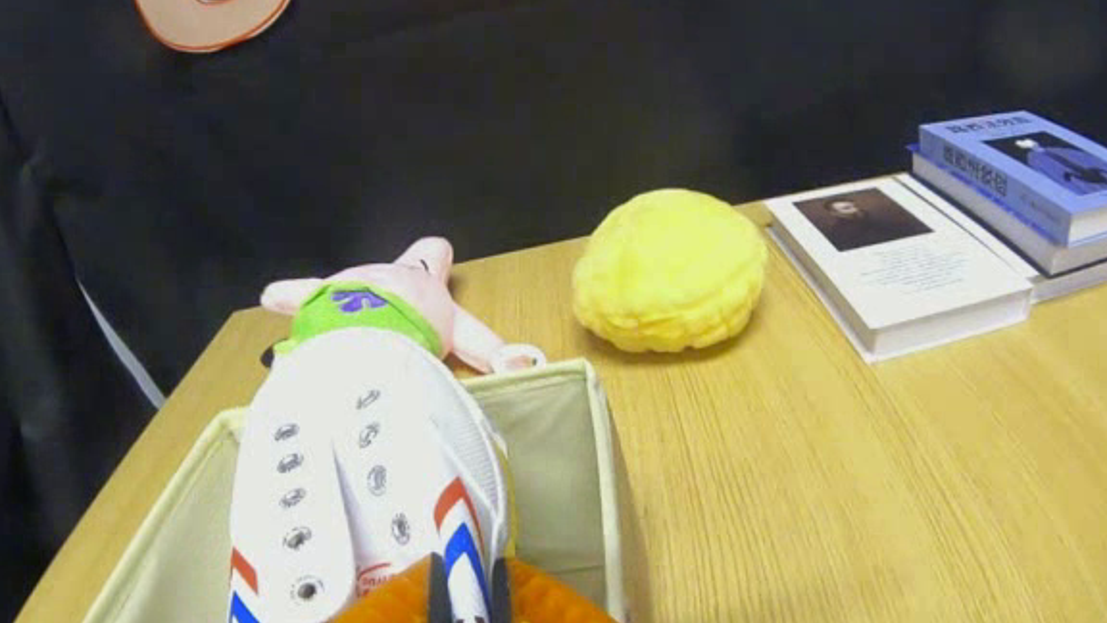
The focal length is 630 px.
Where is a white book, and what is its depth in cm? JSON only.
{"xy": [919, 285], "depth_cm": 40.5}
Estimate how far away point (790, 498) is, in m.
0.33
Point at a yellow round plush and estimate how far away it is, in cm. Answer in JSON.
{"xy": [671, 260], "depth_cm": 44.9}
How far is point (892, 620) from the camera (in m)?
0.22
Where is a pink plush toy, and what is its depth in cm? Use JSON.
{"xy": [381, 295], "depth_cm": 50.7}
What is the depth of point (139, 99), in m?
0.78
